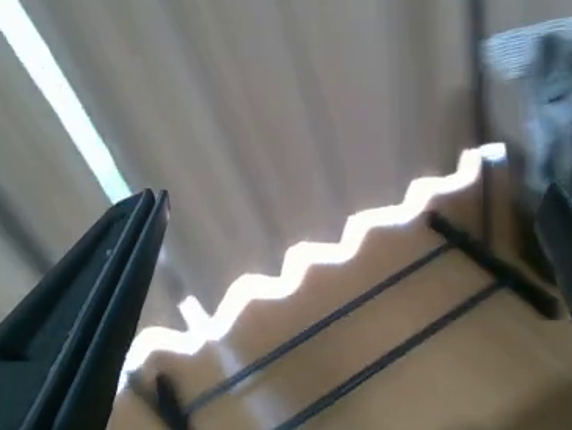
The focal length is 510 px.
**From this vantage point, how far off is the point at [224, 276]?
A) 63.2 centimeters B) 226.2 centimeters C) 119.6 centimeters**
C)

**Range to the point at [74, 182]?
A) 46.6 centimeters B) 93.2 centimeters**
B)

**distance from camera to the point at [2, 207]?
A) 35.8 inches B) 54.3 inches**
A)

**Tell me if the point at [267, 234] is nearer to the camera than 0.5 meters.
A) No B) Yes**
A)

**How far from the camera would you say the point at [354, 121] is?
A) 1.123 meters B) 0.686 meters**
A)

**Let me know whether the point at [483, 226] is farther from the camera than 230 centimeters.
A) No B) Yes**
A)

